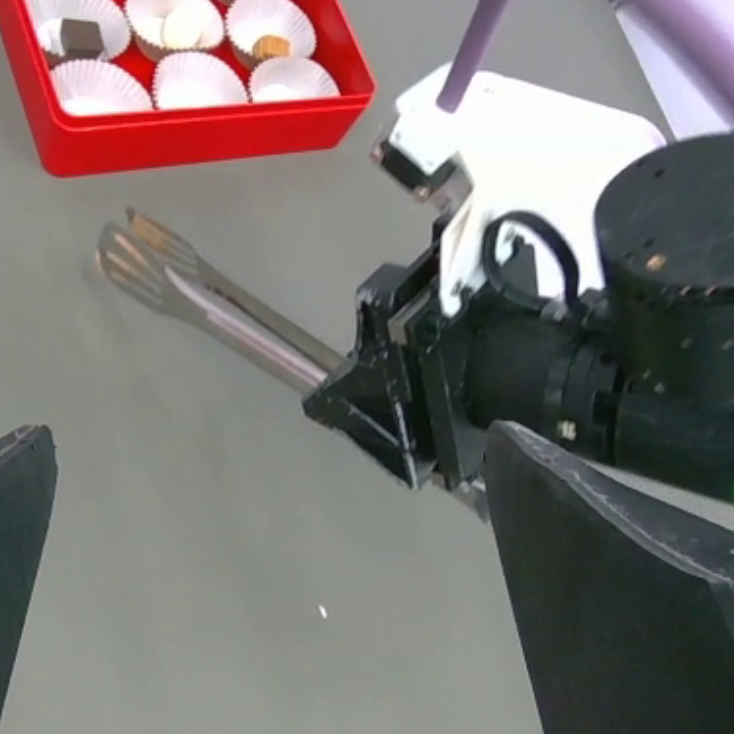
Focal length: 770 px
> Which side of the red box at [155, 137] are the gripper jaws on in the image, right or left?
right
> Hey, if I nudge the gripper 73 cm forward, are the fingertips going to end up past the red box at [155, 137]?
Yes
